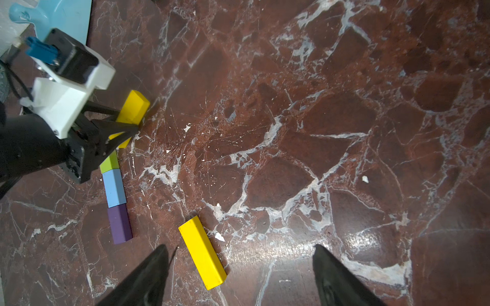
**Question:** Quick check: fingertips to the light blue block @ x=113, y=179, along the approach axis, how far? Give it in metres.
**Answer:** approx. 0.190 m

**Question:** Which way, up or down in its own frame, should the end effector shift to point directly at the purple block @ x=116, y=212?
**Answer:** down

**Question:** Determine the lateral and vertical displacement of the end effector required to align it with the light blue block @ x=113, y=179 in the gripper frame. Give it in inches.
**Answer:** left 8.9 in, then down 3.4 in

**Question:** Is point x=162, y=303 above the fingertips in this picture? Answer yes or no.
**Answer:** no

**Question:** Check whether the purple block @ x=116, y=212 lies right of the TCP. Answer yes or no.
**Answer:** no

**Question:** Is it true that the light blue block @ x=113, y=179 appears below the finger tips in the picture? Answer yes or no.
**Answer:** no

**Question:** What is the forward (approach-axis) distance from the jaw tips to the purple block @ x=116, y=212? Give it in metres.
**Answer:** approx. 0.164 m

